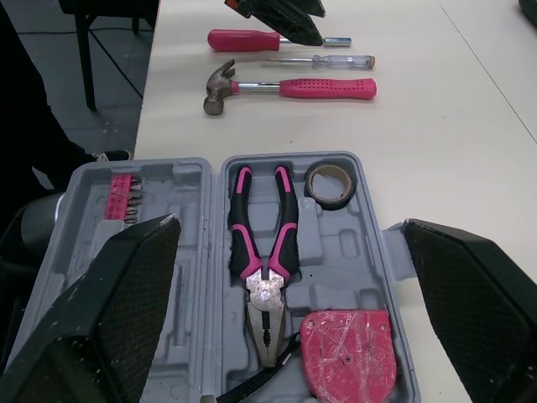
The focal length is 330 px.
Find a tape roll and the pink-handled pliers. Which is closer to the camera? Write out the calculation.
Tape roll: pixel (325, 170), depth ≈ 27.9 cm
Pink-handled pliers: pixel (265, 318), depth ≈ 21.0 cm
Compare the depths: 21.0 < 27.9
Answer: pink-handled pliers
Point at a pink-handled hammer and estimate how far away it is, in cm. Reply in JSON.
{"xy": [221, 87], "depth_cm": 33.9}
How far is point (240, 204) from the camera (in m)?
0.257
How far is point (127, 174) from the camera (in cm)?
27.8
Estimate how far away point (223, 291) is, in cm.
22.7
